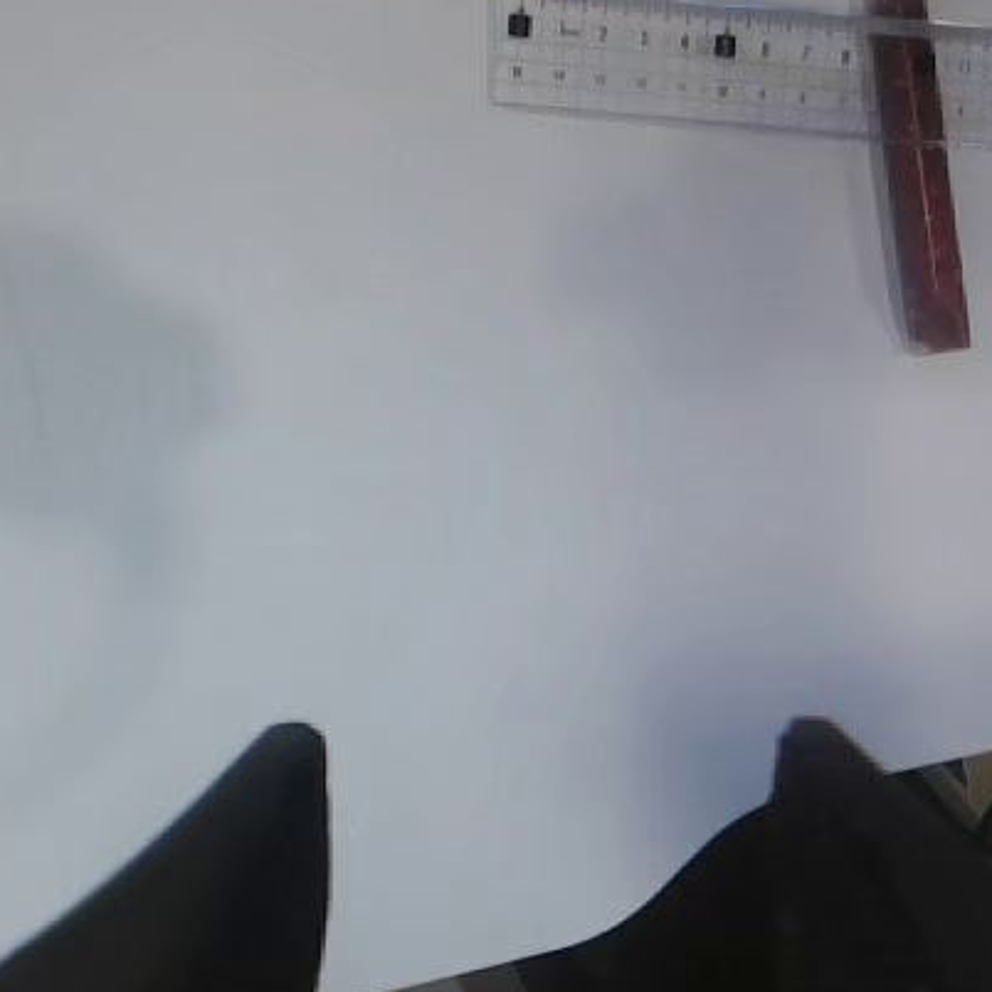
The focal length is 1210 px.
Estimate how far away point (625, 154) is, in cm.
30.3
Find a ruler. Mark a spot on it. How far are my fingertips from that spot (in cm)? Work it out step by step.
Where the fingertips would meet: at (551, 805), depth ≈ 12.0 cm
Ruler: at (573, 50), depth ≈ 29.7 cm
Ahead = object depth - fingertip depth = 29.7 - 12.0 = 17.7 cm
Right of the fingertips ≈ 0.9 cm
Down from the fingertips ≈ -13.8 cm
Straight-line distance = sqrt(ahead^2 + right^2 + down^2) = sqrt(17.7^2 + 0.9^2 + (-13.8)^2) = 22.5 cm
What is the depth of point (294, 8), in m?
0.285
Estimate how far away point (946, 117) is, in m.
0.310
